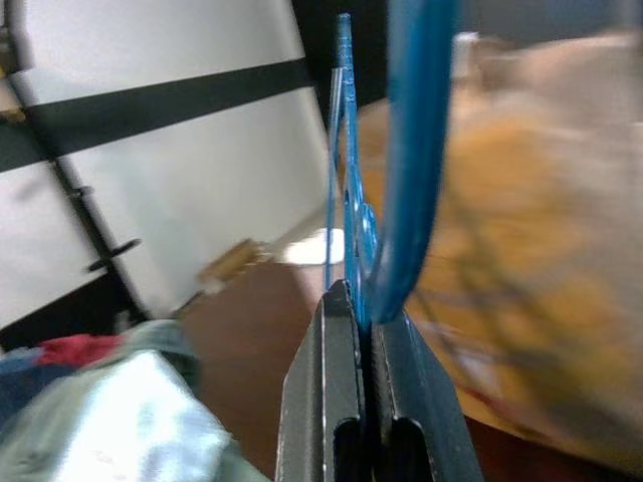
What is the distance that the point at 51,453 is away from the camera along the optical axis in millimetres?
261

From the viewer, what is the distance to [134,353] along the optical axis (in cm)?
34.1

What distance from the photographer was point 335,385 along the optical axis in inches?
2.72

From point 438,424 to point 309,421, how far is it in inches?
0.82

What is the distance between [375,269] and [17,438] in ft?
1.084

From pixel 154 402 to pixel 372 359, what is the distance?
27.5cm

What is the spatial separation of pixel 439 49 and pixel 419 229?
2.4 cm

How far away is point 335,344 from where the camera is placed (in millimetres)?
77

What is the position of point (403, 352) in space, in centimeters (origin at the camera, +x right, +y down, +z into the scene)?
(1.5, 2.2, 7.4)

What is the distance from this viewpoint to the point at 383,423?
6.6 cm

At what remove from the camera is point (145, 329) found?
0.381 metres

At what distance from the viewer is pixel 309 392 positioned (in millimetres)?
71

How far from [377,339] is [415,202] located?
3.3 cm

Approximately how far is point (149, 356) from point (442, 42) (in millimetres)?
354

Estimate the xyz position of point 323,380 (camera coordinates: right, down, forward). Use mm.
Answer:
(0, 25, 71)

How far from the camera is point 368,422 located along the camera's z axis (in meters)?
0.072

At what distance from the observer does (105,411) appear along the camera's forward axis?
284mm

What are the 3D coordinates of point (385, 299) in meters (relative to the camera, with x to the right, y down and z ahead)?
(0.010, 0.010, 0.060)
